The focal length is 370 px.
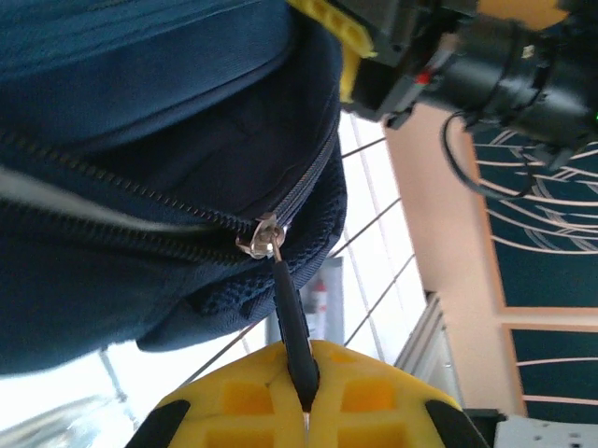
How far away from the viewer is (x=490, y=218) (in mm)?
605

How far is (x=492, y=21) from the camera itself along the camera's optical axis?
0.199 meters

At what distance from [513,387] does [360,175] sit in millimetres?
517

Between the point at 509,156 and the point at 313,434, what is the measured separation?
61.1 cm

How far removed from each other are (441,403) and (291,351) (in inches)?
1.13

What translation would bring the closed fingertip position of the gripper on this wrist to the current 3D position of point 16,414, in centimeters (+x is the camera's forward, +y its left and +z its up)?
(8.8, 14.1, -6.0)

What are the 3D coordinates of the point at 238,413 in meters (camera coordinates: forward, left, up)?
(0.061, 0.010, -0.031)

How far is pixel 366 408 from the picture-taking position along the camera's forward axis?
7.0cm

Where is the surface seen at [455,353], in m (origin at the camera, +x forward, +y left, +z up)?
(0.722, -0.311, -0.250)

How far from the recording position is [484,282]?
64.5 centimetres

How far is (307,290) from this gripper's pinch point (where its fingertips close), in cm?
27.9

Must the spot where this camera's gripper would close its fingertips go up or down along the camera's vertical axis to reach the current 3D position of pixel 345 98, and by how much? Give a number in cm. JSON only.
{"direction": "up", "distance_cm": 11.9}

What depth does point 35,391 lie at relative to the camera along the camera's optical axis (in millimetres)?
189

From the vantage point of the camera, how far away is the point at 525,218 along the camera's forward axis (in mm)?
576

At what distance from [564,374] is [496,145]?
0.409 m

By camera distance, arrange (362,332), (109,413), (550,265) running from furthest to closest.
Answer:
(550,265) → (362,332) → (109,413)

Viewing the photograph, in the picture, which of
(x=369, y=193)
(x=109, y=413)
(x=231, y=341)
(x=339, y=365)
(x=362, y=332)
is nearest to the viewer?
(x=339, y=365)

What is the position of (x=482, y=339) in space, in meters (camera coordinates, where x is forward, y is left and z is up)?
(0.682, -0.345, -0.210)

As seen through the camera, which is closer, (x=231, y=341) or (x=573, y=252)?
(x=231, y=341)

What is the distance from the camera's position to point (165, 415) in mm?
59

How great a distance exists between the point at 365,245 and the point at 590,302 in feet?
1.248

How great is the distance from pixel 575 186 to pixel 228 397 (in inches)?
24.55

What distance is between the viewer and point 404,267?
58.8cm

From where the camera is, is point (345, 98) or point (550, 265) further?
point (550, 265)

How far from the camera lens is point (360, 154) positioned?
0.512 meters

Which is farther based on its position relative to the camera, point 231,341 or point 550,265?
point 550,265

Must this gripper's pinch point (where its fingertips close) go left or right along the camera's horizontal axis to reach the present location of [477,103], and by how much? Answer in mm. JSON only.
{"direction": "right", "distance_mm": 104}
